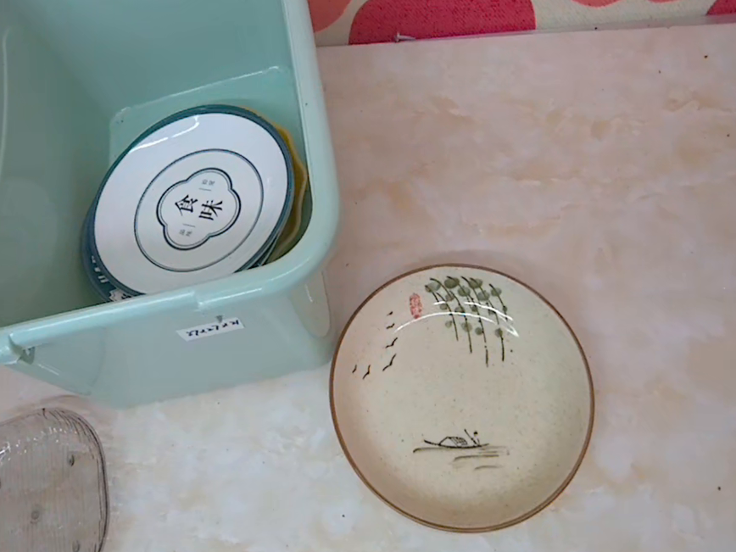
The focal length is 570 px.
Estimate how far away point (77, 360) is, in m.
0.342
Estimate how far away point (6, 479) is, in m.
0.470
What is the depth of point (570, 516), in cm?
38.1
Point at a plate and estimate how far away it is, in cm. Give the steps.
Location: (461, 389)
Endpoints: (330, 398), (593, 398)
Size in pixels = 593 - 330 = 263 px
Actual size ≈ 17.7 cm
Distance = focal length * actual size / size in pixels = 570 * 17.7 / 263 = 38.4 cm
